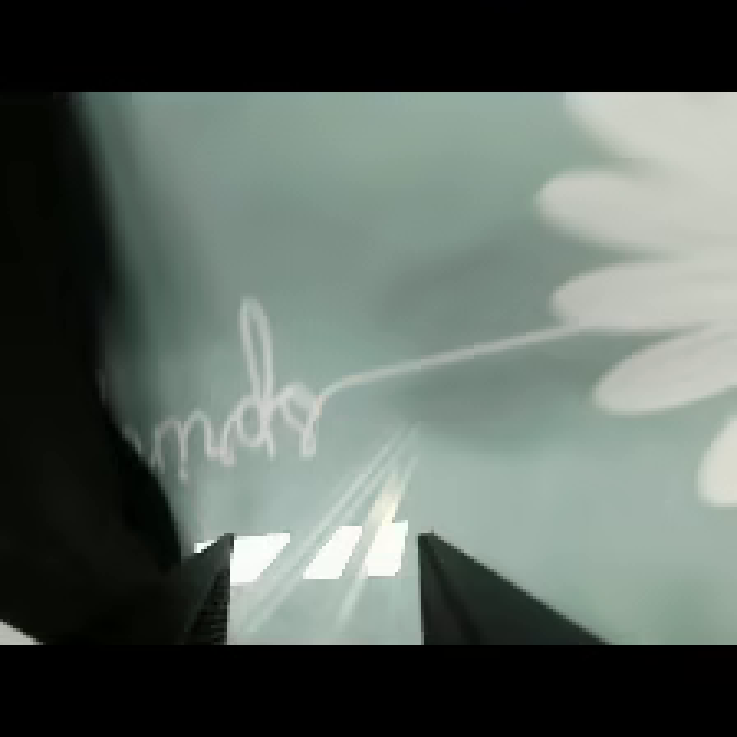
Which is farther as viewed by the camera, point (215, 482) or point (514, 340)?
point (215, 482)

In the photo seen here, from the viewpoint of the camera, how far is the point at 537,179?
0.156 m

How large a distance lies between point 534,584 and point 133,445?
0.446 ft

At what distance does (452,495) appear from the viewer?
20.5cm

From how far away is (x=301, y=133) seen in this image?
6.87 inches

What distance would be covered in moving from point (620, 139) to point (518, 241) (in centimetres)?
2.8

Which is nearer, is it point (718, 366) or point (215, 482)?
point (718, 366)

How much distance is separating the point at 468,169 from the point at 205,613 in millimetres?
110

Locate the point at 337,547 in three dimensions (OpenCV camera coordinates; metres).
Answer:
(0.005, 0.043, 0.235)

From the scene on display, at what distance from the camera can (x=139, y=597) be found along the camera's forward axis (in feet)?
0.489

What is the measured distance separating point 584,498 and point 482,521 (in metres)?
0.029

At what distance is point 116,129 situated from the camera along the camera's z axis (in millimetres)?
197

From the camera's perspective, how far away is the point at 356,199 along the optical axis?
17.6 centimetres

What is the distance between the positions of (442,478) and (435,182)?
7.9 centimetres

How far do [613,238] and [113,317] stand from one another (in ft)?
0.474

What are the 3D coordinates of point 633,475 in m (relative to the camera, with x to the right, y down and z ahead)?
(0.074, 0.016, 0.178)

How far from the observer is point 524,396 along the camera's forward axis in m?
0.181

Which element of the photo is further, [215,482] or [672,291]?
[215,482]

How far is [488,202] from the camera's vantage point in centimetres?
16.2

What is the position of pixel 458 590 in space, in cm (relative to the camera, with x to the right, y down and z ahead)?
(2.9, 3.8, 15.9)

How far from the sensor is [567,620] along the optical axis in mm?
143
